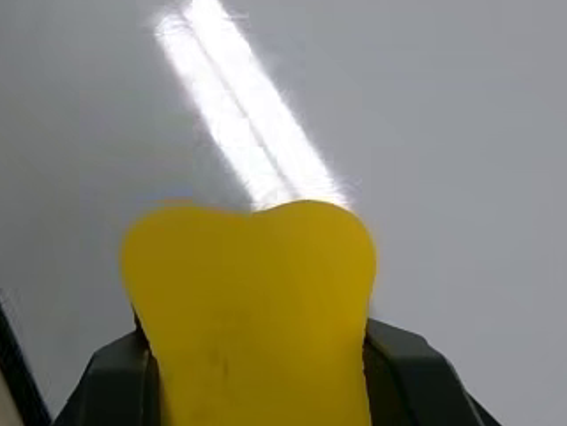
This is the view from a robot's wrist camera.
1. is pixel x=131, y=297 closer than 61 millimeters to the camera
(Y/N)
N
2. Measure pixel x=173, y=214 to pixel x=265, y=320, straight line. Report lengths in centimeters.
2 centimeters
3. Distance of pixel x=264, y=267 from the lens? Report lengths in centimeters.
9 centimeters
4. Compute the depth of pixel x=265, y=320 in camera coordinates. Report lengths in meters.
0.09 meters
